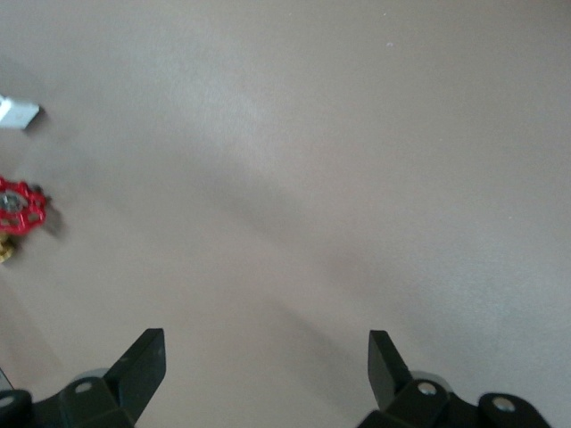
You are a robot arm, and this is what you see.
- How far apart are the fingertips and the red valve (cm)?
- Around 23.6 centimeters, I'd say.
